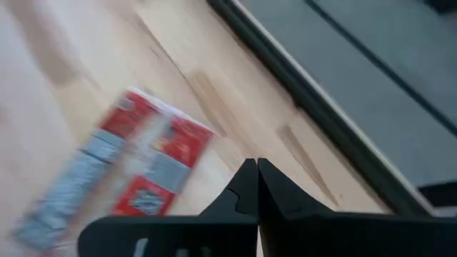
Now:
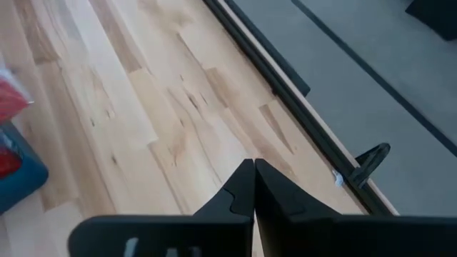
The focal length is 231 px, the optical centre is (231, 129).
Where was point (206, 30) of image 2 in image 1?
[184, 10]
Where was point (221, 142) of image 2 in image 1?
hidden
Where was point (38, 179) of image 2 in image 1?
out of view
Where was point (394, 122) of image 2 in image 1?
[397, 109]
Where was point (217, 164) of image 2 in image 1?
hidden
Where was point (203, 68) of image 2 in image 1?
[182, 72]
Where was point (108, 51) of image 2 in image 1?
[20, 50]
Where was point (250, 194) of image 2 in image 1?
on the gripper
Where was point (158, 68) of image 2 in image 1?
[109, 76]
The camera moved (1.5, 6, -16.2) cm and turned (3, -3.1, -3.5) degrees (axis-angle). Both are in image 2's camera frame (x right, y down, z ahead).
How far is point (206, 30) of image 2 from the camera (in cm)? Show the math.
Same point in image 1: (184, 10)
Lens distortion: small
Without the rotation = (184, 10) rotated by (-3, 3.1, 3.5) degrees = (205, 24)
Parallax in y = 24 - 30 = -6 px, too small to triangulate
Depth by eye ≈ 50.2 cm
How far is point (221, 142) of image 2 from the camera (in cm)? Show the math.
Same point in image 1: hidden, so can't triangulate
Depth by eye ≈ 38.3 cm
